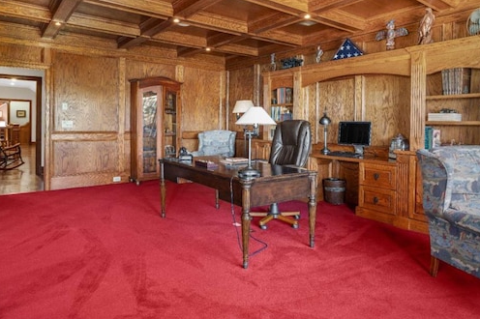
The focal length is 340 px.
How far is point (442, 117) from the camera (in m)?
3.696
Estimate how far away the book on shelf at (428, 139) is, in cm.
381.2
